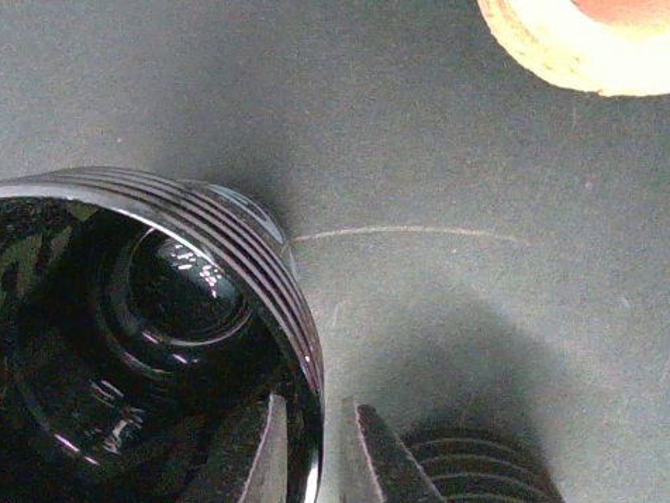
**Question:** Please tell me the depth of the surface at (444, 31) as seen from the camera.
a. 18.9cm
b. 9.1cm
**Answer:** a

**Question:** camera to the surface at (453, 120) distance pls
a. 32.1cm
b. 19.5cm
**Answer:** b

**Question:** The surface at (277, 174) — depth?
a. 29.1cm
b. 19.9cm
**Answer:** b

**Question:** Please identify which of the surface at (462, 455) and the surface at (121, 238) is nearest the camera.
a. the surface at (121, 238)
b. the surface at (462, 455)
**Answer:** a

